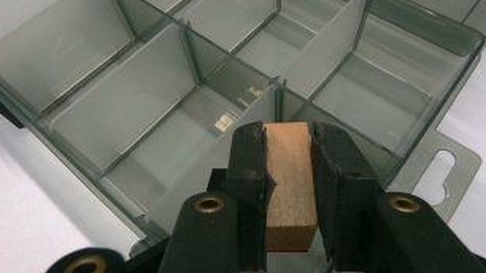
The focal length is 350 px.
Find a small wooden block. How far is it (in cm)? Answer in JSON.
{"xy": [291, 184], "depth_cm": 8.7}
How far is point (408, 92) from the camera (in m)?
0.163
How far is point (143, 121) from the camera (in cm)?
15.1
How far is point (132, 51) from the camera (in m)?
0.184
